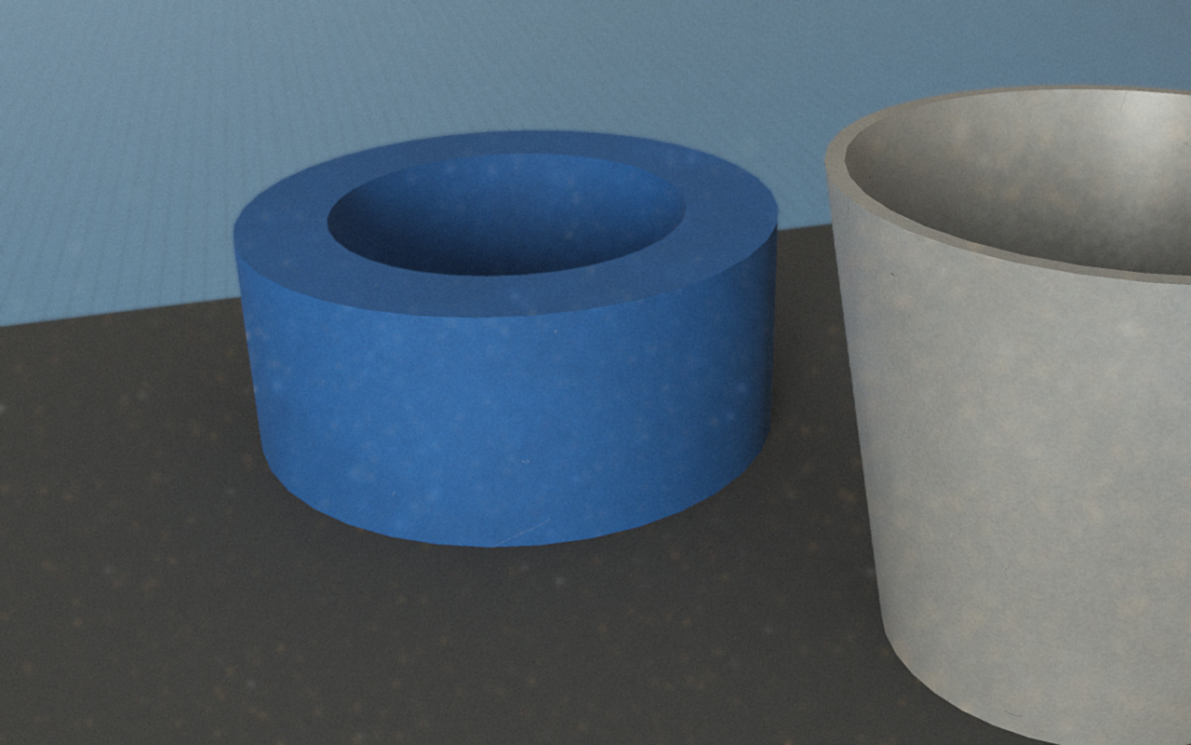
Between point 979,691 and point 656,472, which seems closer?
point 979,691

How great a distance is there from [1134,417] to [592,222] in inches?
6.99

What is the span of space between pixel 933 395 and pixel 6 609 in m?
0.170

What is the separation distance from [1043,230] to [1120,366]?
0.269ft

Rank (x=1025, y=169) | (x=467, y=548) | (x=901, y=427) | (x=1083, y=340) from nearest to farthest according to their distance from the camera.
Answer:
(x=1083, y=340) < (x=901, y=427) < (x=1025, y=169) < (x=467, y=548)

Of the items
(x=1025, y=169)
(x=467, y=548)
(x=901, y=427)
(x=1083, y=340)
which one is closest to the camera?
(x=1083, y=340)

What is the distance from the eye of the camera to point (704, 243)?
0.934 ft

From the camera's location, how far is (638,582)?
0.264 m

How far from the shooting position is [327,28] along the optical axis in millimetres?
3602

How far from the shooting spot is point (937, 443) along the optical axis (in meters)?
0.206

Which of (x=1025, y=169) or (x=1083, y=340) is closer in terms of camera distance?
(x=1083, y=340)

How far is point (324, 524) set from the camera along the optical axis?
285mm

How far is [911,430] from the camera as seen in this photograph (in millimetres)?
210

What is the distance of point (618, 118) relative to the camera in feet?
9.278

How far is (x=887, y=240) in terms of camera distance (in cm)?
19.7

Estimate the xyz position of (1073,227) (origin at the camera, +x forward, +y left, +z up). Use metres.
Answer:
(0.258, -0.086, 0.026)

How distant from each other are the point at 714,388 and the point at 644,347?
22 mm

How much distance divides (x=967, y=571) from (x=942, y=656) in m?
0.021

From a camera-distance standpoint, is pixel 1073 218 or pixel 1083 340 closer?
pixel 1083 340

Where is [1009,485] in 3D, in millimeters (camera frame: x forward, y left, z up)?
(200, -57, -16)

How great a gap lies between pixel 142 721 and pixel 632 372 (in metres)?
0.103

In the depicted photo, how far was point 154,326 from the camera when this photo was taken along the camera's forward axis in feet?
1.225

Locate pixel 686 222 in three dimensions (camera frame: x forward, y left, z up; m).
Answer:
(0.296, -0.019, 0.031)
